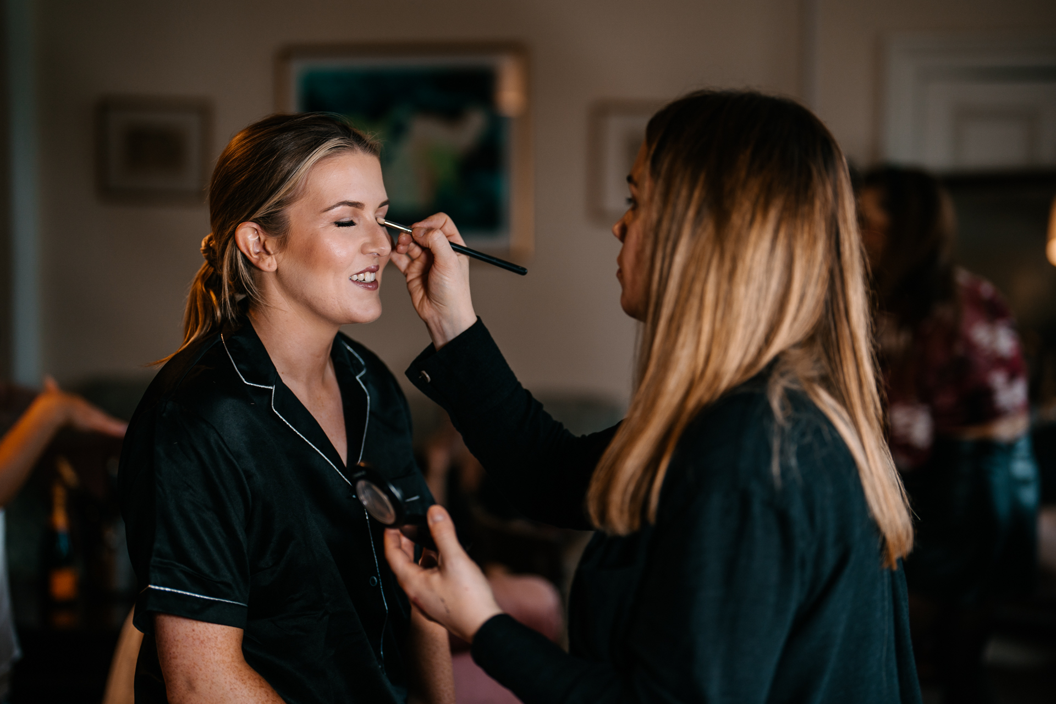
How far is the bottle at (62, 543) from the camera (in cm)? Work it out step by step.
Edges: (62, 481), (62, 603)
Real span ≈ 36.7 cm
Span in pixels = 603 − 481 = 122 px
Focal length ≈ 800 px
Distance = focal length × real span ÷ span in pixels = 800 × 36.7 ÷ 122 = 240.7 cm
